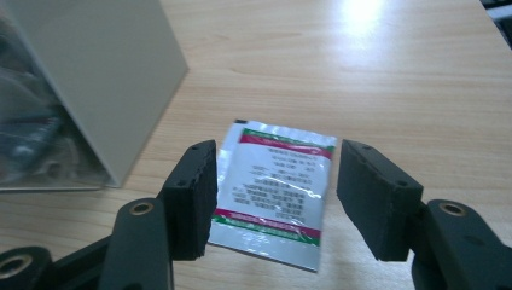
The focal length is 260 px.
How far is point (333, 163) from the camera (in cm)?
15.8
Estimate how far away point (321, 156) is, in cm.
15.6
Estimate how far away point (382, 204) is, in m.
0.069
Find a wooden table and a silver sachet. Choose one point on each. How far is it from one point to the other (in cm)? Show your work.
Wooden table: pixel (387, 77), depth ≈ 19.1 cm
Silver sachet: pixel (273, 192), depth ≈ 14.5 cm
Difference in the image plane ≈ 11.5 cm
Depth difference = 19.1 − 14.5 = 4.6 cm
Straight-line distance = √(difference in the image plane² + depth difference²) = √(11.5² + 4.6²) = 12.4 cm
